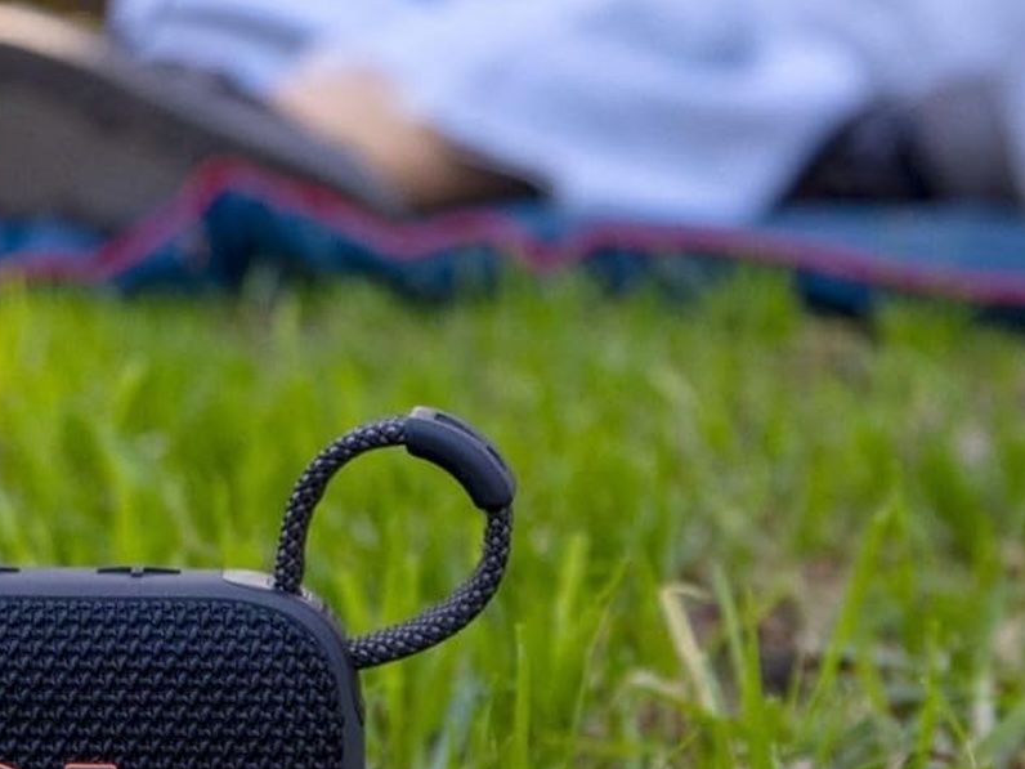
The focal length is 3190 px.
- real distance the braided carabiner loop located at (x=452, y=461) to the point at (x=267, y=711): 3.9 centimeters.
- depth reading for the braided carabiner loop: 39.9 centimeters.
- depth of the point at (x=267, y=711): 39.4 centimeters.
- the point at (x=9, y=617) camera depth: 39.8 centimeters.
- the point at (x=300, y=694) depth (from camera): 39.4 centimeters.
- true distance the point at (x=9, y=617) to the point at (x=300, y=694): 3.8 centimeters.
